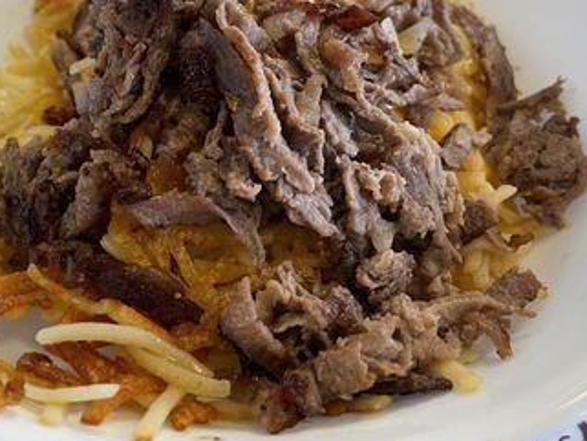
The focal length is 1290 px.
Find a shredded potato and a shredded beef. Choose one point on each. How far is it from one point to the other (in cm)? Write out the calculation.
Shredded potato: at (187, 253), depth ≈ 31.4 cm
Shredded beef: at (284, 150), depth ≈ 30.5 cm
Difference in the image plane ≈ 3.4 cm
Depth difference = 31.4 - 30.5 = 0.9 cm
Total distance = sqrt(difference in the image plane^2 + depth difference^2) = sqrt(3.4^2 + 0.9^2) = 3.5 cm
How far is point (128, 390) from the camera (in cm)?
29.1
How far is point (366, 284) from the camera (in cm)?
30.5
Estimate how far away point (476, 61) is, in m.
0.38
